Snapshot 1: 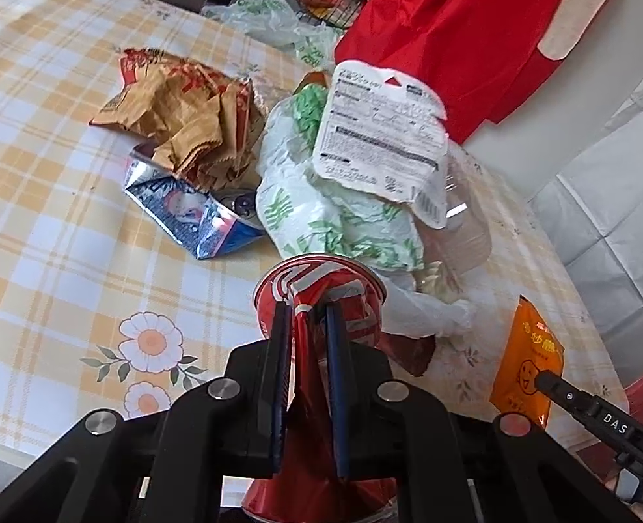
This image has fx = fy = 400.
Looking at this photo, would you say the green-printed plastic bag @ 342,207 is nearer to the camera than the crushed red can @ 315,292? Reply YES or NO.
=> NO
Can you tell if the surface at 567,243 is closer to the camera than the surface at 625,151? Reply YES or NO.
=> NO
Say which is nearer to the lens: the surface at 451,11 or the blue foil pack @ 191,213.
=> blue foil pack @ 191,213
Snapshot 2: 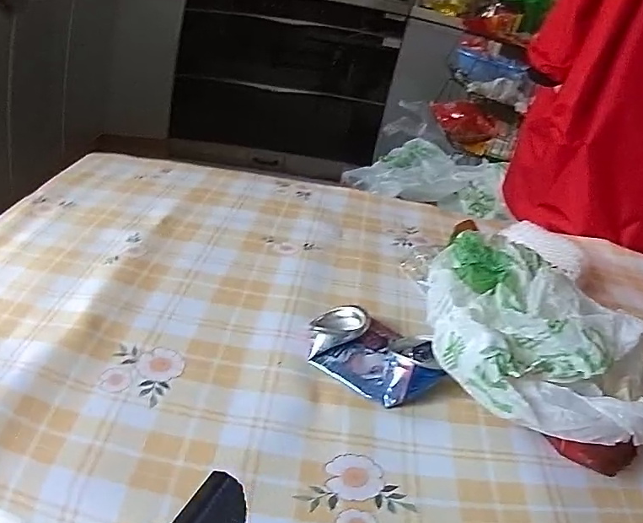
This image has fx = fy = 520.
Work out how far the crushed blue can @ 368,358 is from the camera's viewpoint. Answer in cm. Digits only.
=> 41.3
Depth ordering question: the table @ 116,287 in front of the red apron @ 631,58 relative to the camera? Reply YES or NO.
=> YES
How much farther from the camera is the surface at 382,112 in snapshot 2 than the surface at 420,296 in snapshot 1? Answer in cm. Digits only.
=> 181.6
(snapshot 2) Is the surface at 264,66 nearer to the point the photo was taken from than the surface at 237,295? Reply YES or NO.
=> NO
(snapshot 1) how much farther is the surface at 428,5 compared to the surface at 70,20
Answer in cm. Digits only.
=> 19.6
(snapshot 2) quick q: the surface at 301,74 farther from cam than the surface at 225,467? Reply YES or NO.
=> YES
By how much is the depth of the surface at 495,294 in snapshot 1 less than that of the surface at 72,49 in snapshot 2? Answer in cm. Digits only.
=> 119.3
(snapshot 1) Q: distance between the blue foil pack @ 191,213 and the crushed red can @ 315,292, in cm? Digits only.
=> 18.5
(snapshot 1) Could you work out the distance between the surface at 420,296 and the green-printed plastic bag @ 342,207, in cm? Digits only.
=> 8.1
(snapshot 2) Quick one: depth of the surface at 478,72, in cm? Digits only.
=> 143.4
